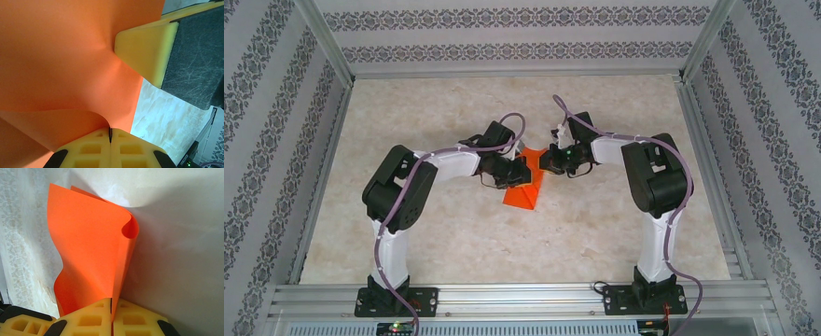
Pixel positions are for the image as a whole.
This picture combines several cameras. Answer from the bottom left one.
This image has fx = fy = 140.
> Before approaching the sheet at [91, 248], how far must I move horizontally and vertically to be lined up?
left: 0.015 meters; up: 0.034 meters
> I want to know how far the sheet at [91, 248] is from the camera.
around 0.096 meters
